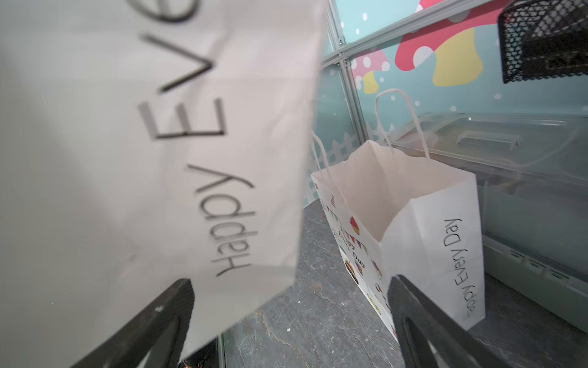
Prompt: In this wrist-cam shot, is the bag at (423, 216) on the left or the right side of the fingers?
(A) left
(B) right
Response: (B)

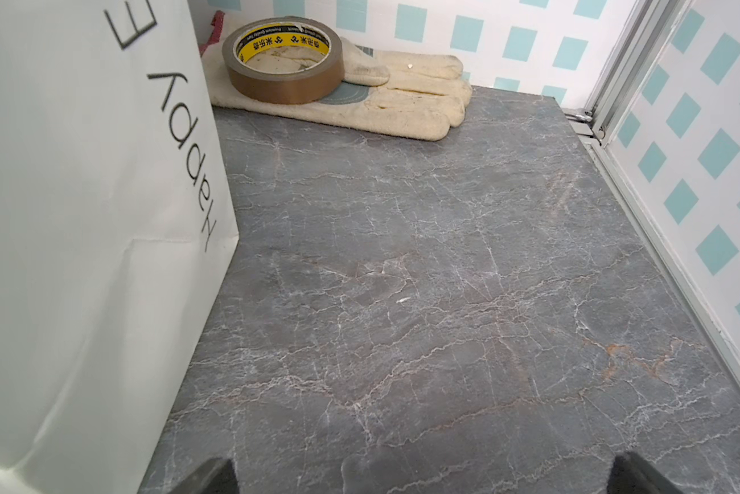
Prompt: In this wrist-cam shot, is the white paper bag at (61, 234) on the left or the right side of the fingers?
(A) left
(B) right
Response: (A)

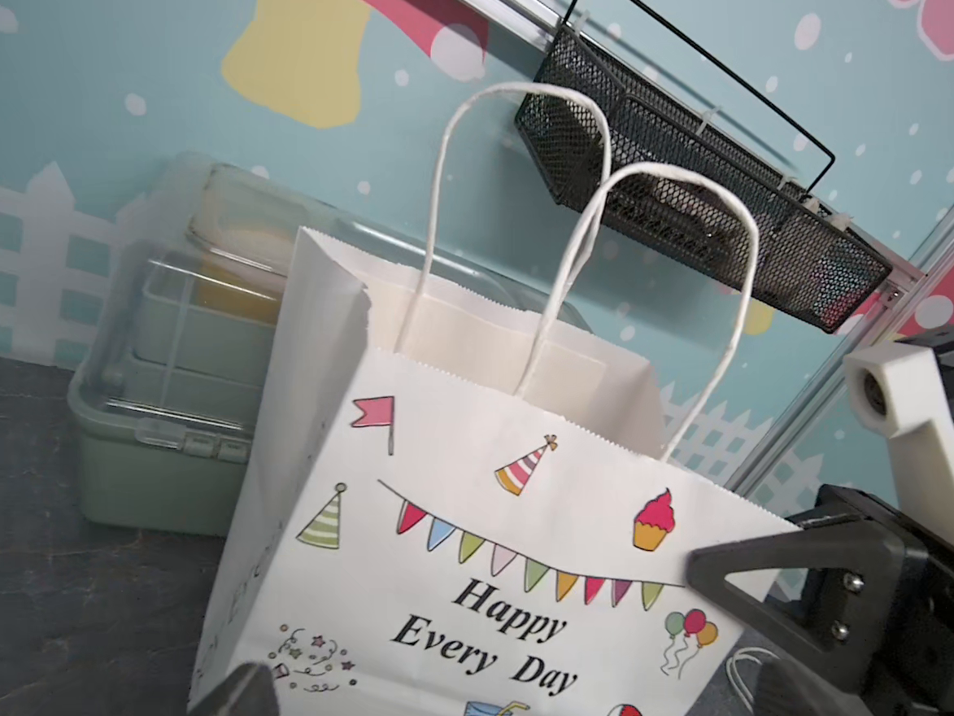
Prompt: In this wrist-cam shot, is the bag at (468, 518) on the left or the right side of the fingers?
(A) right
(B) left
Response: (B)

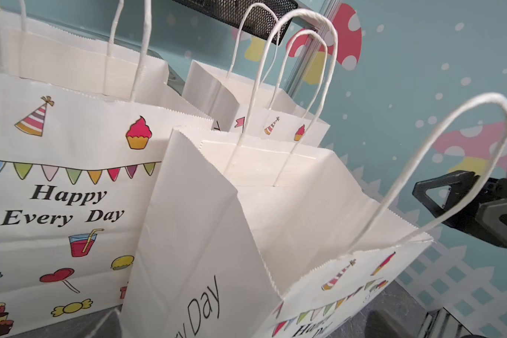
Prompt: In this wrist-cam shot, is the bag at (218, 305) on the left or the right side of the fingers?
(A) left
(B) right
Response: (A)

